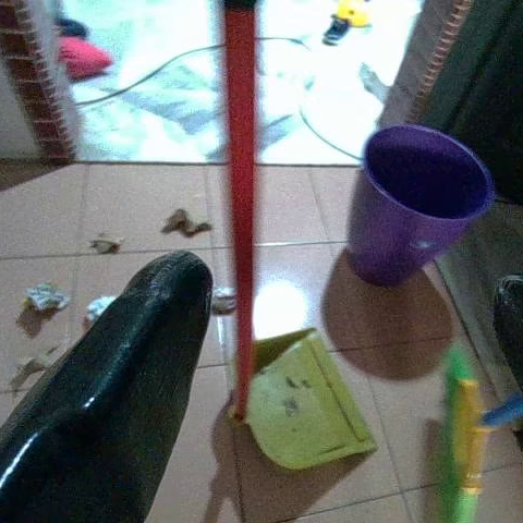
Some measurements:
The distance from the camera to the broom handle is 20.6 cm.
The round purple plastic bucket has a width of 33.3 cm.
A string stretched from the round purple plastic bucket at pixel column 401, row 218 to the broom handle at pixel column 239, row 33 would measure 64.7 cm.
